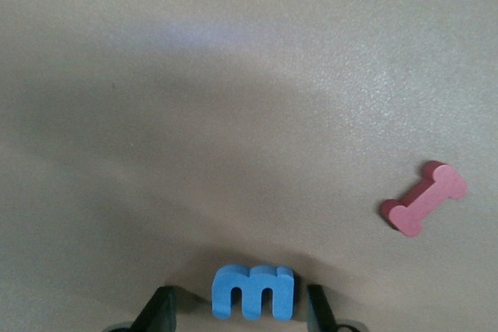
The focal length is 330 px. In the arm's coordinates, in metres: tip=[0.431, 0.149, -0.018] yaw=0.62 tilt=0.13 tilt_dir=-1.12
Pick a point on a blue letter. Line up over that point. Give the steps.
Blue letter: pixel (252, 291)
Spot straight below the gripper: (240, 298)
Gap right in the picture ≈ 0.007 m
Gap up in the picture ≈ 0.016 m
Picture right, in the arm's axes = (cos(yaw), sin(yaw)) = (cos(0.62), sin(0.62)) = (0.814, 0.581)
Picture up, in the arm's axes = (-sin(yaw), cos(yaw)) = (-0.581, 0.814)
Move = gap right × picture right + gap up × picture up = 0.007 × (0.814, 0.581) + 0.016 × (-0.581, 0.814) = (-0.004, 0.017) m
Target = tip + move = (0.431, 0.149) + (-0.004, 0.017) = (0.427, 0.166) m
Distance to move = √((-0.004)² + 0.017²) = 0.017 m
Lined up before moving (within 0.02 m)? 0.017 < 0.02, so yes
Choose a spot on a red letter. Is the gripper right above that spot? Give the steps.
Red letter: pixel (422, 199)
Spot straight below the gripper: (240, 298)
Gap right in the picture ≈ 0.076 m
Gap up in the picture ≈ 0.057 m
Picture right, in the arm's axes = (cos(yaw), sin(yaw)) = (cos(0.62), sin(0.62)) = (0.814, 0.581)
Picture up, in the arm's axes = (-sin(yaw), cos(yaw)) = (-0.581, 0.814)
Move = gap right × picture right + gap up × picture up = 0.076 × (0.814, 0.581) + 0.057 × (-0.581, 0.814) = (0.029, 0.091) m
Target = tip + move = (0.431, 0.149) + (0.029, 0.091) = (0.460, 0.240) m
Distance to move = √(0.029² + 0.091²) = 0.096 m
Lined up (within 0.02 m)? 0.096 ≥ 0.02, so no
